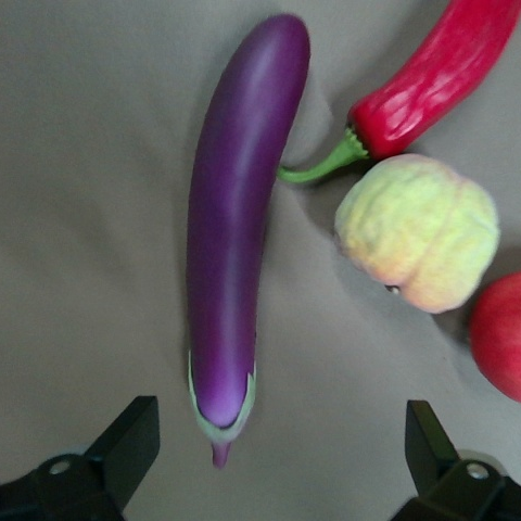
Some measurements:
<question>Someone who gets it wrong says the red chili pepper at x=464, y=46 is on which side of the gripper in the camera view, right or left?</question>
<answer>left</answer>
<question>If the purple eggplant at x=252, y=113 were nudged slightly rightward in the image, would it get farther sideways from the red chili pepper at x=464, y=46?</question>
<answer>no</answer>
